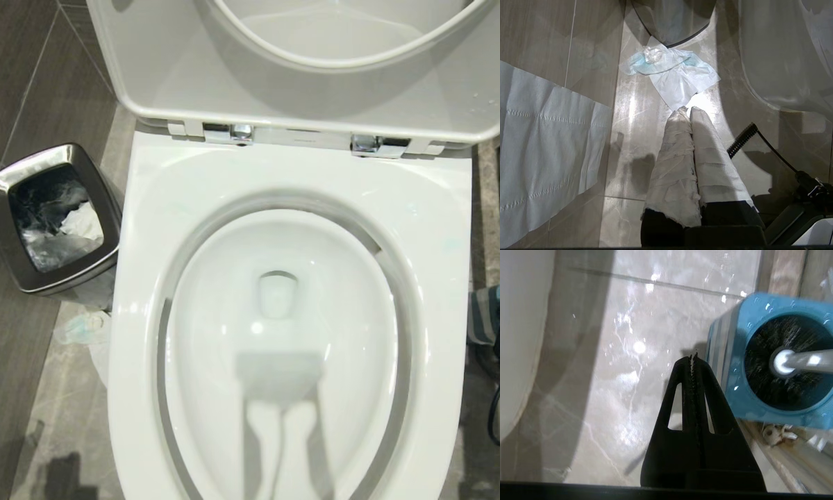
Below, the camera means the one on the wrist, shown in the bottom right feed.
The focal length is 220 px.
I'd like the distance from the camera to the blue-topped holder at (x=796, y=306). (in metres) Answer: 0.167 metres
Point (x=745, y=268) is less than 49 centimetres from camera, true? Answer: Yes
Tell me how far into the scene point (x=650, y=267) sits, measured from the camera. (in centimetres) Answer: 32.1 centimetres
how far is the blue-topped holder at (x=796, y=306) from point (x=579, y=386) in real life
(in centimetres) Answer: 29.7 centimetres
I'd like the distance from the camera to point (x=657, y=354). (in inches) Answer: 13.3 inches
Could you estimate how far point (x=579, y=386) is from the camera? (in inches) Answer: 13.4 inches
